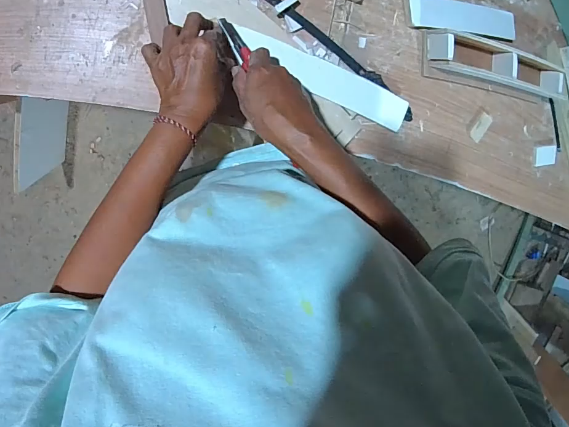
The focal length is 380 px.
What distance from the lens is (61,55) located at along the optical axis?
15.23 inches

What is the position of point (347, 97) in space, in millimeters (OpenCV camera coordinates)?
(83, -143, 456)

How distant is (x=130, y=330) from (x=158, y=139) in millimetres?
187

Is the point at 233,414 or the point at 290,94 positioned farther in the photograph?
the point at 290,94

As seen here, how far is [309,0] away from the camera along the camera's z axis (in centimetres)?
42.6

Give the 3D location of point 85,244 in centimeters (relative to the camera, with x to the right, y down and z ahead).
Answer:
(-16.7, 2.5, 28.9)

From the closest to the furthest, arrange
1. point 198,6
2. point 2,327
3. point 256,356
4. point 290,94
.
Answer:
point 256,356 < point 2,327 < point 290,94 < point 198,6

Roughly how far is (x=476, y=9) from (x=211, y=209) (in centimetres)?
48.9

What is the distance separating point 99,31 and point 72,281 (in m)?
0.312

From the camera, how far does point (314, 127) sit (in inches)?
13.43

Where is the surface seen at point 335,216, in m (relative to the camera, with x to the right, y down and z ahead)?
(0.039, 0.002, 0.286)

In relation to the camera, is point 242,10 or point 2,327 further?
point 242,10

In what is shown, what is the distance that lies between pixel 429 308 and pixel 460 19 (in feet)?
1.418

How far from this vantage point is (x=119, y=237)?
293 mm

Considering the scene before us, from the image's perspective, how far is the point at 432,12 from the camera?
1.441ft

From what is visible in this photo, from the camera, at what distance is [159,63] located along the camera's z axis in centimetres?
34.5

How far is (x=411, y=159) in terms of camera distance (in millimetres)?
534

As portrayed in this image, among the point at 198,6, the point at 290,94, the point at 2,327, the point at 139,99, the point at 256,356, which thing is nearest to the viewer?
the point at 256,356

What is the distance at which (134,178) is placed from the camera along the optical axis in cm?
31.0

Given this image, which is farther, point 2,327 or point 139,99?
point 139,99

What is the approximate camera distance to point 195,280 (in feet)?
0.759

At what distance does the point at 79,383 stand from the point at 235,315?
0.101 m

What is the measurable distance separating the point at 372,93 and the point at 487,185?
0.914ft
